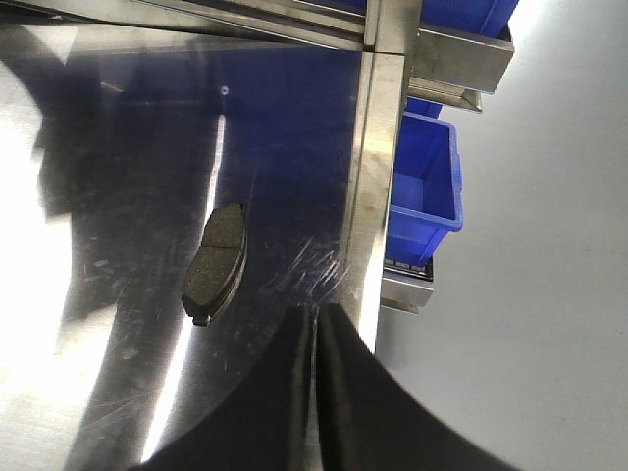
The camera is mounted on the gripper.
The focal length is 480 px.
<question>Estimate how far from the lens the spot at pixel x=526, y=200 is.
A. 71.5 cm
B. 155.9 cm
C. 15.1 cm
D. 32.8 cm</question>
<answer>B</answer>
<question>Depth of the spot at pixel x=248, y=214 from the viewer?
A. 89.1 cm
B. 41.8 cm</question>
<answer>B</answer>
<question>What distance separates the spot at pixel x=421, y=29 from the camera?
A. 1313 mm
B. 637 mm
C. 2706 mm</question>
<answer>B</answer>
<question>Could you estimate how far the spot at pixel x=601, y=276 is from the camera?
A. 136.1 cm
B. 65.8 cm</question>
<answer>A</answer>
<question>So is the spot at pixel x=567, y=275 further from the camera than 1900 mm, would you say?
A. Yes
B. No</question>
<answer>B</answer>
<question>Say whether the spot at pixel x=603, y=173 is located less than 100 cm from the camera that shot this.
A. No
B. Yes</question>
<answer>A</answer>
